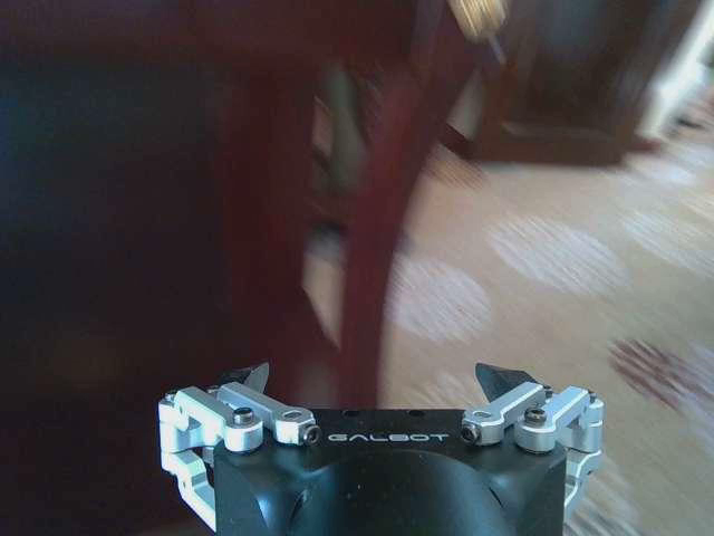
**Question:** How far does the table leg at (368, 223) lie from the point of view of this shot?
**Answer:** 48 cm

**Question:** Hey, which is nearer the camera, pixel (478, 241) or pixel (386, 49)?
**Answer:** Pixel (386, 49)

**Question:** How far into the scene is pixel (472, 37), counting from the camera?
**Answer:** 31 cm

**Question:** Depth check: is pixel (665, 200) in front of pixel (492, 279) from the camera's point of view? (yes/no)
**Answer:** No

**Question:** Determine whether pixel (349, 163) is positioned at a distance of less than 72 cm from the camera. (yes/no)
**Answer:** No

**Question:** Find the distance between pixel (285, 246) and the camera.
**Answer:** 89 cm

